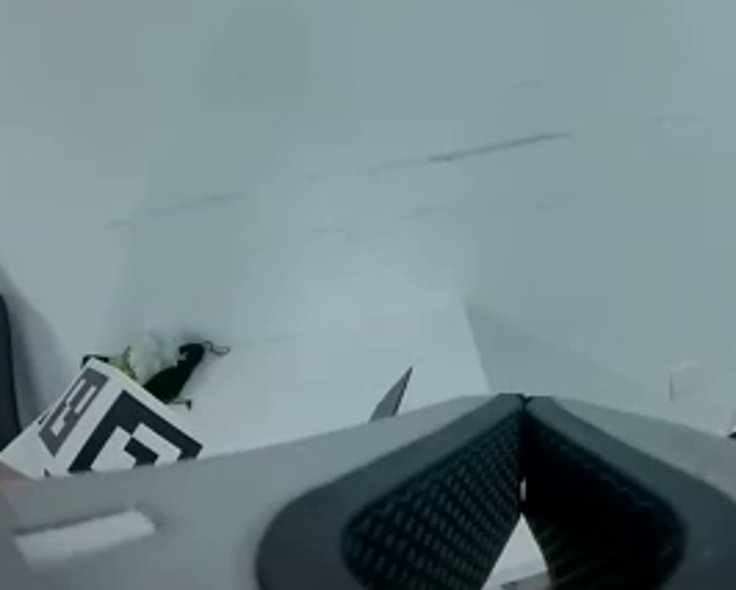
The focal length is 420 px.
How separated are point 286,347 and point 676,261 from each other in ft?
2.923

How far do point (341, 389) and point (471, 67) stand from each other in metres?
0.622

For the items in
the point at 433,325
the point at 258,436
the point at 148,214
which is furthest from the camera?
the point at 148,214

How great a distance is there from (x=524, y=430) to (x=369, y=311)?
0.812 metres

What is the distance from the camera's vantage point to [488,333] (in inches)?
35.70

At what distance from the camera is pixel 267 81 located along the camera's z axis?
0.774 metres

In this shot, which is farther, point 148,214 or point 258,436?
point 148,214

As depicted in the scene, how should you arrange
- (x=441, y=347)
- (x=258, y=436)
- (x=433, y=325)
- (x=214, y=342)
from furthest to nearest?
(x=214, y=342), (x=433, y=325), (x=441, y=347), (x=258, y=436)

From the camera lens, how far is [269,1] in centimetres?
71.9

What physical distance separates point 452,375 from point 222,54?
72.2 centimetres

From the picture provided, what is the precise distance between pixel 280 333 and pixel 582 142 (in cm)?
75.5

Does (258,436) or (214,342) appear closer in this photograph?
(258,436)

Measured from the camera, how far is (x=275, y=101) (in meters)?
0.785

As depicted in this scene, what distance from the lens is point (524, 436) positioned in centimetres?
10.3

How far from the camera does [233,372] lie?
861 millimetres

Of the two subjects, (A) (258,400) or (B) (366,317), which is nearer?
(A) (258,400)

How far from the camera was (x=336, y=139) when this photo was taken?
2.615ft

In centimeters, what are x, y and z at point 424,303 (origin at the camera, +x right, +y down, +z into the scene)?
(11.6, 1.9, 89.5)

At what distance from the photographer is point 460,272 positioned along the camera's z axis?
864 millimetres

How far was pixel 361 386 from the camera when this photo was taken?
69.6cm

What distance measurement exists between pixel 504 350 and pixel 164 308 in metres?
0.749

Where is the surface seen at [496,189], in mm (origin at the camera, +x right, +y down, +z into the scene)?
(248, -207, 793)

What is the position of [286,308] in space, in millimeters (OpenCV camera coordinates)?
(-169, 30, 932)
